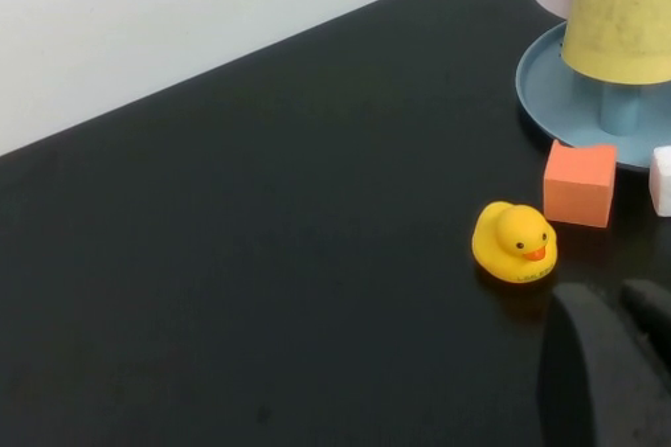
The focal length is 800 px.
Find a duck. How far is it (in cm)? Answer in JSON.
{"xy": [515, 247], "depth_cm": 44.2}
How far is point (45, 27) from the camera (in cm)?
59.2
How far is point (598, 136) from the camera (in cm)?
54.7
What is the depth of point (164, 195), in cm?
55.7
